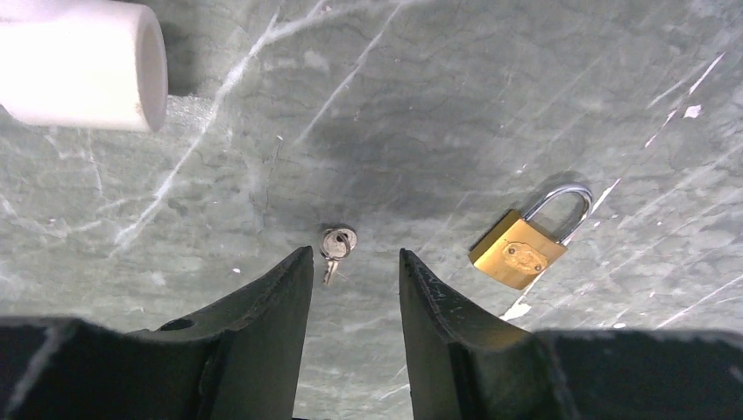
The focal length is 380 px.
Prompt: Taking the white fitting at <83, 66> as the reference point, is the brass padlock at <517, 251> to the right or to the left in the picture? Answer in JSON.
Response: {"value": "right"}

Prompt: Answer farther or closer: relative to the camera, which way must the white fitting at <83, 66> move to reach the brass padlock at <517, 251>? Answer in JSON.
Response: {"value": "farther"}

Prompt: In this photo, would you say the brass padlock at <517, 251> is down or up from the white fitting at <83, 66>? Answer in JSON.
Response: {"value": "down"}

